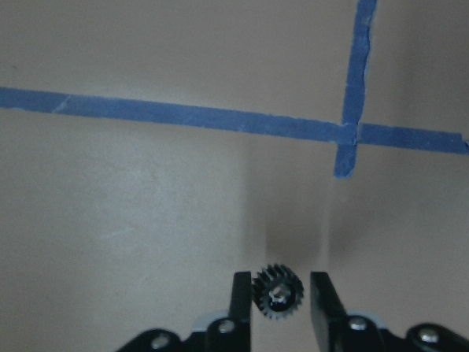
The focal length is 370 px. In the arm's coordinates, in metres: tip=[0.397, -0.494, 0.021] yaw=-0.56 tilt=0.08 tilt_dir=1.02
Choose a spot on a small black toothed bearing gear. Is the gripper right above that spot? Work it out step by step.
Small black toothed bearing gear: at (277, 293)
Spot straight below the gripper: (279, 289)
Error right in the image ≈ -0.001 m
Error up in the image ≈ -0.002 m
Image right, in the arm's axes = (cos(yaw), sin(yaw)) = (cos(-0.56), sin(-0.56)) = (0.847, -0.531)
Image up, in the arm's axes = (-sin(yaw), cos(yaw)) = (0.531, 0.847)
Move = error right × image right + error up × image up = -0.001 × (0.847, -0.531) + (-0.002) × (0.531, 0.847) = (-0.002, -0.001) m
Target = tip + move = (0.397, -0.494) + (-0.002, -0.001) = (0.395, -0.495) m
Distance to move = √((-0.002)² + (-0.001)²) = 0.002 m
Lined up (within 0.02 m)? 0.002 < 0.02, so yes
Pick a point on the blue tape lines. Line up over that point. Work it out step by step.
Blue tape lines: at (350, 131)
Spot straight below the gripper: (279, 289)
Error right in the image ≈ 0.037 m
Error up in the image ≈ 0.071 m
Image right, in the arm's axes = (cos(yaw), sin(yaw)) = (cos(-0.56), sin(-0.56)) = (0.847, -0.531)
Image up, in the arm's axes = (-sin(yaw), cos(yaw)) = (0.531, 0.847)
Move = error right × image right + error up × image up = 0.037 × (0.847, -0.531) + 0.071 × (0.531, 0.847) = (0.069, 0.040) m
Target = tip + move = (0.397, -0.494) + (0.069, 0.040) = (0.466, -0.454) m
Distance to move = √(0.069² + 0.040²) = 0.080 m
Lined up before the move (within 0.02 m)? 0.080 ≥ 0.02, so no
